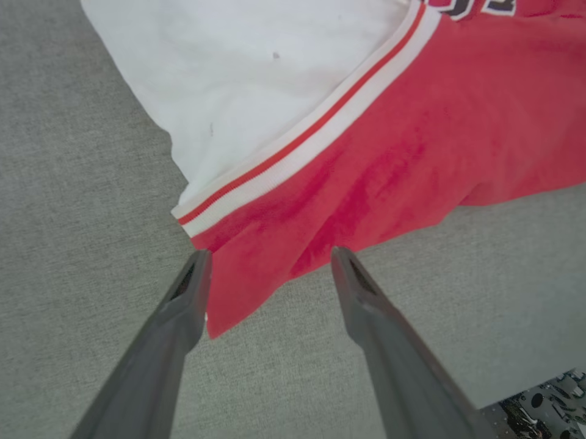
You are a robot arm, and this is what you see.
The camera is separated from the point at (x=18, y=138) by 0.131 metres.
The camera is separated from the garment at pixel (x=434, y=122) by 0.148 metres.
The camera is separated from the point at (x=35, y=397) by 0.137 metres.
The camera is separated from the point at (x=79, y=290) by 0.137 metres.
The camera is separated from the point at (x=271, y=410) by 0.163 metres.
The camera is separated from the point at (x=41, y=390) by 0.137 metres.
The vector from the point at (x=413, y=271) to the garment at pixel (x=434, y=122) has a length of 0.078 metres.
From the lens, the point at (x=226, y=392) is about 0.156 metres away.
